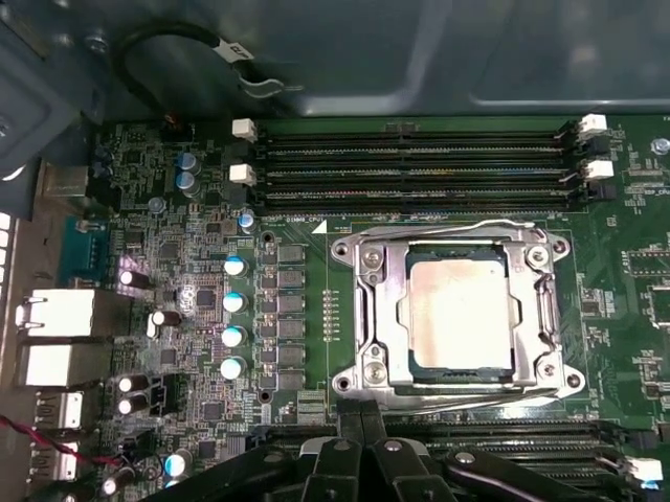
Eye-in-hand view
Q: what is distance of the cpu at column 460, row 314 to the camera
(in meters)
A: Estimated at 0.17 m.
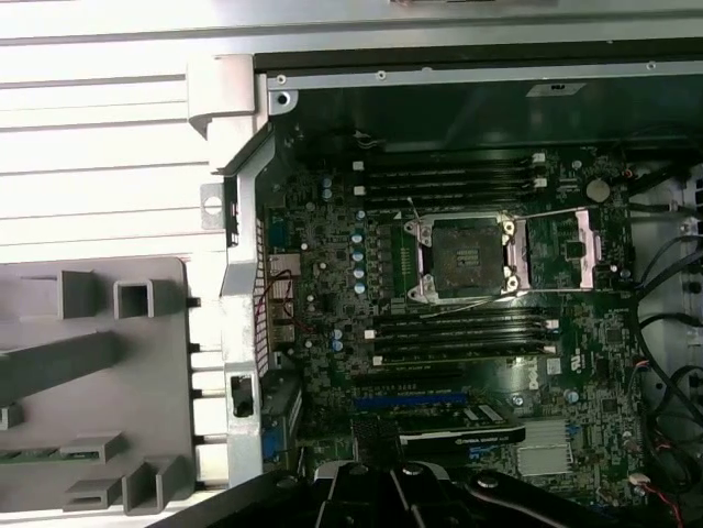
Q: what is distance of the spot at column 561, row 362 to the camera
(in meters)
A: Estimated at 0.36 m.
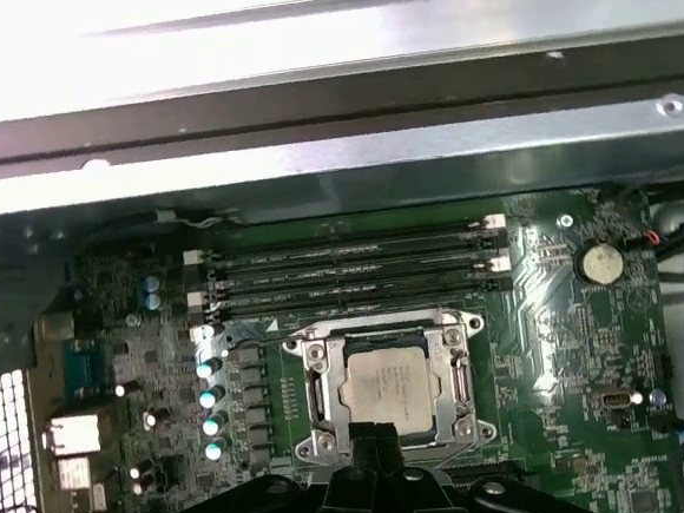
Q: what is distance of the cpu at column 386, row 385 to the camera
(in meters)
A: Estimated at 0.23 m.
